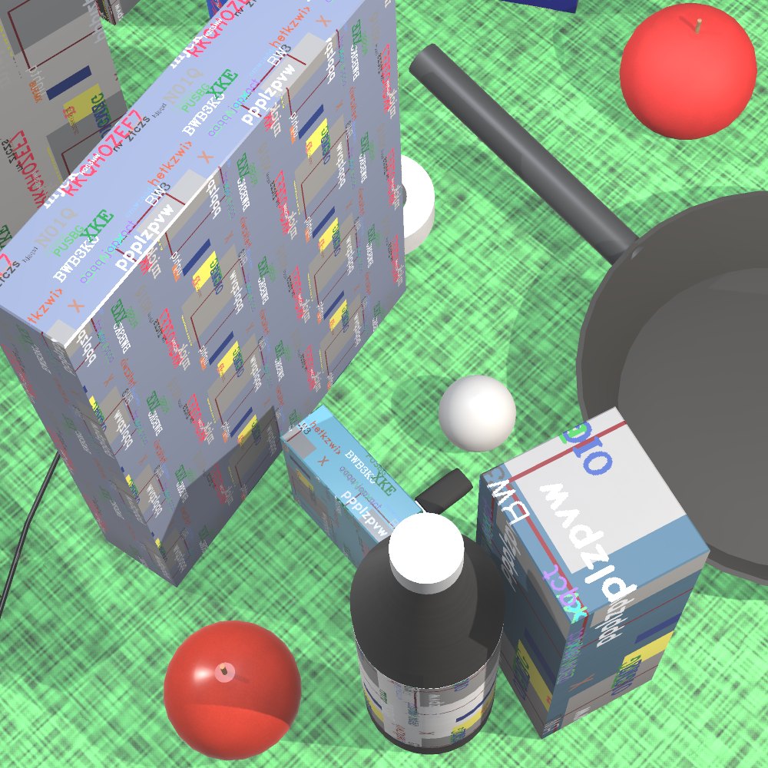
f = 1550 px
What's farther from the viewpoint: pixel (226,759) or the box @ (585,567)? Answer in a sentence.
Pixel (226,759) sits farther back.
How far is the plug @ (444,492) from where the picture was taken? I need it in mm. Answer in a sentence.
I'd say 848 millimeters.
Looking at this photo, what's the depth of pixel (510,659)? I need it in mm. Answer in a sentence.
Its depth is about 775 millimeters.
Looking at this photo, what's the depth of pixel (533,671)? I need it in mm. Tell me briefly.
About 734 millimeters.
Estimate depth: the bottle @ (428,634). I need it in mm. Tell me briefly.
Close to 646 millimeters.
If you measured from the camera, would pixel (270,162) or pixel (654,87) be closer? Tell me briefly.
Pixel (270,162), it seems.
What is the distance between the camera and pixel (667,306)? I need it in mm. Answer in a sentence.
It's 900 millimeters away.
